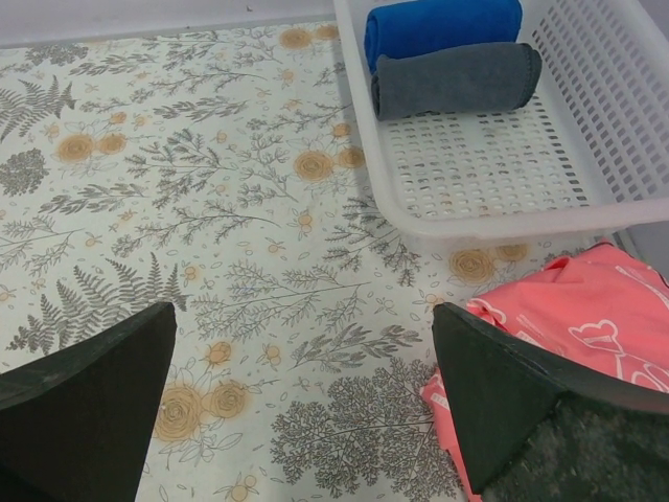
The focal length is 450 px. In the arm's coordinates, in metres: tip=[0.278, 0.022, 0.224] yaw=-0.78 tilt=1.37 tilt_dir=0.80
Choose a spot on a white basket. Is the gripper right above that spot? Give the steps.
White basket: at (616, 156)
Spot straight below the gripper: (320, 416)
Error right in the image ~ 0.272 m
Error up in the image ~ 0.220 m
Image right, in the arm's axes = (cos(yaw), sin(yaw)) = (cos(-0.78), sin(-0.78)) = (0.711, -0.703)
Image up, in the arm's axes = (-sin(yaw), cos(yaw)) = (0.703, 0.711)
Move = error right * image right + error up * image up = 0.272 * (0.711, -0.703) + 0.220 * (0.703, 0.711) = (0.348, -0.035) m
Target = tip + move = (0.278, 0.022) + (0.348, -0.035) = (0.626, -0.013) m
Distance to move = sqrt(0.348**2 + (-0.035)**2) = 0.350 m
Lined up (within 0.02 m)? 0.350 >= 0.02, so no
